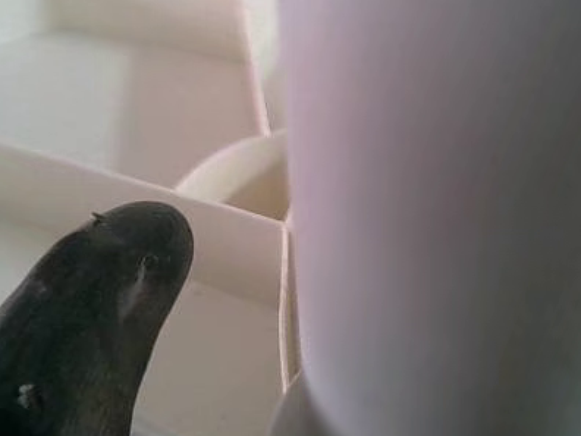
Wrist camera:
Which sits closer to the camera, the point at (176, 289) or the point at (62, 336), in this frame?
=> the point at (62, 336)
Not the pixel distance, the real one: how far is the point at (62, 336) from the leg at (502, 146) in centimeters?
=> 5.7 cm
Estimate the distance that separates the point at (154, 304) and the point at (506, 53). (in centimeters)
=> 5.5 cm
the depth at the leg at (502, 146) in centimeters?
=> 7.6 cm
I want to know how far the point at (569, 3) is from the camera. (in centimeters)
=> 6.6 cm
